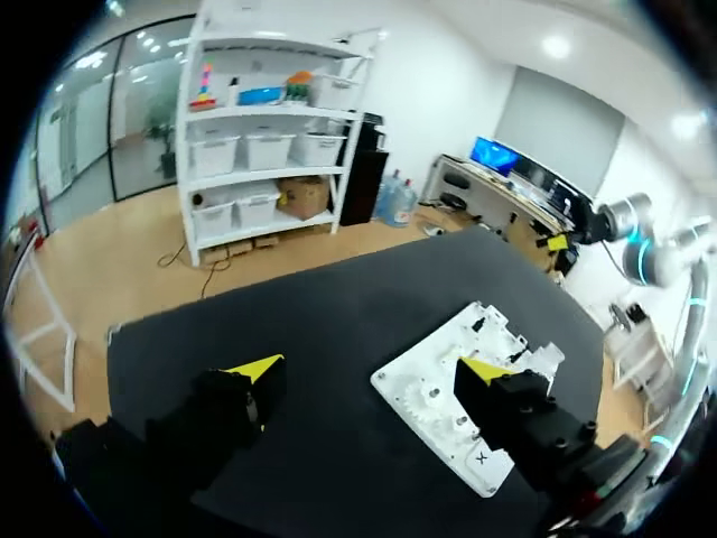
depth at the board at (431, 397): 24.6 centimeters
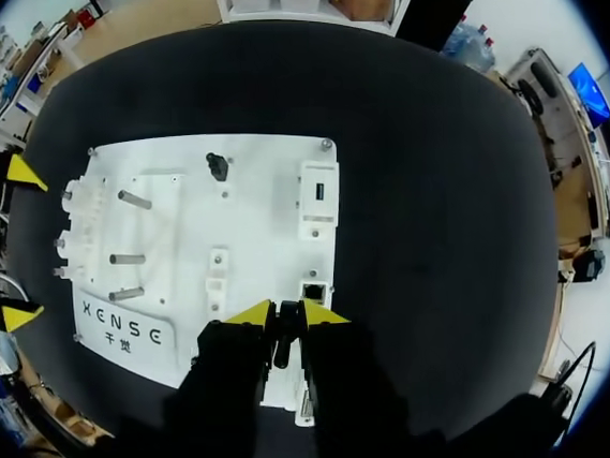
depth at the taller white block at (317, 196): 16.5 centimeters
